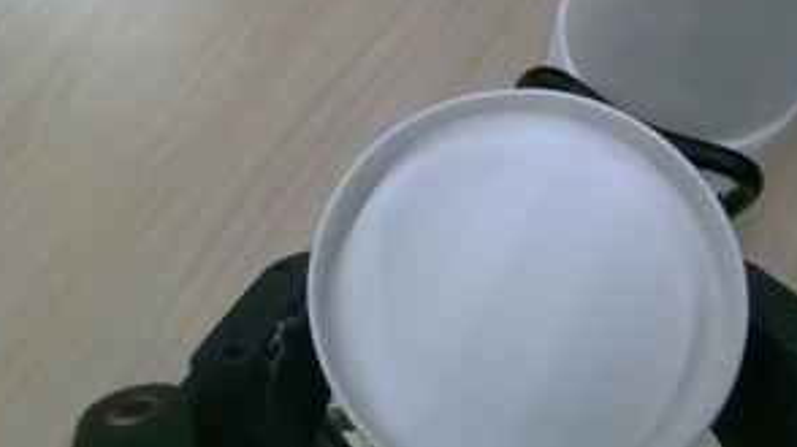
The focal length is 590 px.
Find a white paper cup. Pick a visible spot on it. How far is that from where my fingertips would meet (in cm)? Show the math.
Where the fingertips would meet: at (500, 291), depth ≈ 11.4 cm
White paper cup: at (527, 293), depth ≈ 7.8 cm
Forward = object depth − fingertip depth = 7.8 − 11.4 = -3.6 cm
Right of the fingertips ≈ 0.1 cm
Down from the fingertips ≈ -0.2 cm
Total distance = √(forward² + right² + down²) = √((-3.6)² + 0.1² + (-0.2)²) = 3.6 cm
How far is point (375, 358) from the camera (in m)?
0.077
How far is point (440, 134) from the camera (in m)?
0.084
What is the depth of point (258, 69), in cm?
29.9
